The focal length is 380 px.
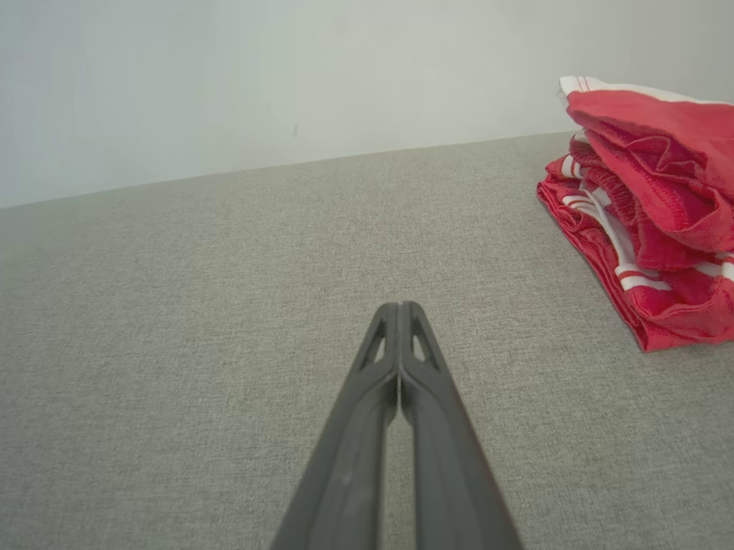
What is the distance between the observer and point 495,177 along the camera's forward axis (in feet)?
1.088

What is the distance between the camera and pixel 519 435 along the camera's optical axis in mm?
151

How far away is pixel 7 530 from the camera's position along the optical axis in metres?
0.166

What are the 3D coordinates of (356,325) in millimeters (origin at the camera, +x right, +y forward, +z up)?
(-5, 212, -28)

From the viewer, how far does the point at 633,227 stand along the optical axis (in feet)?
0.634

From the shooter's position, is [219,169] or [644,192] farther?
[219,169]

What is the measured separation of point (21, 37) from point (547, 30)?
0.734 metres

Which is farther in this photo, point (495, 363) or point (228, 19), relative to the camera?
point (228, 19)

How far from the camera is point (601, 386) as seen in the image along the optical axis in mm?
159

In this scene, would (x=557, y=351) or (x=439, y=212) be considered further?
(x=439, y=212)

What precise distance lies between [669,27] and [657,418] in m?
0.633

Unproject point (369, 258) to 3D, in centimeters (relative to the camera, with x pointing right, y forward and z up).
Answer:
(0.3, 25.5, 1.1)

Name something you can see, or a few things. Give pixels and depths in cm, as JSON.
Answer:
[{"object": "plain white wall", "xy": [152, 76], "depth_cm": 58.8}, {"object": "red fabric garment", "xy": [719, 221], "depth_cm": 13.3}]

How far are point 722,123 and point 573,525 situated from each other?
0.265m

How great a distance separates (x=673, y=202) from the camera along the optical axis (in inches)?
6.09

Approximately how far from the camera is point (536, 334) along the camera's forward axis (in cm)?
18.6

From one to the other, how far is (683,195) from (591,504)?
0.141 metres

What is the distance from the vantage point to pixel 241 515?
152 mm
